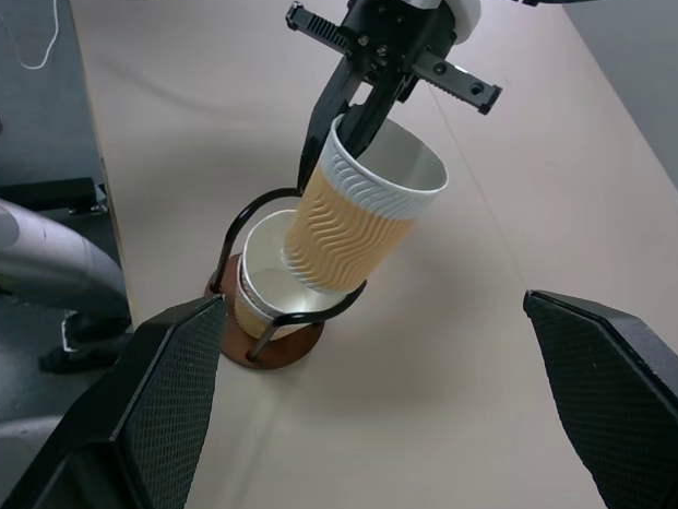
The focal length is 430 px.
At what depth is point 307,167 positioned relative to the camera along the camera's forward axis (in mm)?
240

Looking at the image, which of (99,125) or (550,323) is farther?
(99,125)

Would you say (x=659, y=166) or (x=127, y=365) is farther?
(x=659, y=166)

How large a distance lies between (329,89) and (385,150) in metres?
0.046

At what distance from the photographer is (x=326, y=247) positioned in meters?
0.225

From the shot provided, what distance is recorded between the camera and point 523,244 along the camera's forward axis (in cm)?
52.5

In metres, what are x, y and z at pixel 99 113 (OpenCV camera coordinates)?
(-0.220, -0.130, 0.387)

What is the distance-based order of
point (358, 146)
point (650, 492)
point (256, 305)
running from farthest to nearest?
point (256, 305)
point (358, 146)
point (650, 492)

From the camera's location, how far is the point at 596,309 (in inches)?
3.27

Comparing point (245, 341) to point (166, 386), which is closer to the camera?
point (166, 386)

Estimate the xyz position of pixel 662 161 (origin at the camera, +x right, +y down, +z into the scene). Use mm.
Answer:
(511, -148, 684)

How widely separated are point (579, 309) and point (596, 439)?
0.024m

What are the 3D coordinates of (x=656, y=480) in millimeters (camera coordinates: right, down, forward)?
(47, 33, 64)

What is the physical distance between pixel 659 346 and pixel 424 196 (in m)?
0.137

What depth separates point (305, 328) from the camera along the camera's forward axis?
0.374m

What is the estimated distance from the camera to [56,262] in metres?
0.493

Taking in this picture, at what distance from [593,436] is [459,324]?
371mm

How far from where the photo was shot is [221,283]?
14.04 inches

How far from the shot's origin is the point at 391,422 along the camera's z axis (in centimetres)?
37.2

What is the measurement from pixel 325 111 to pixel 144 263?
0.692 feet

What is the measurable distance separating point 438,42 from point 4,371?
1.145m

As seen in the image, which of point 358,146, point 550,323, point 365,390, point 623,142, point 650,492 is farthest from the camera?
point 623,142

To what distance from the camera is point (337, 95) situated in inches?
8.91
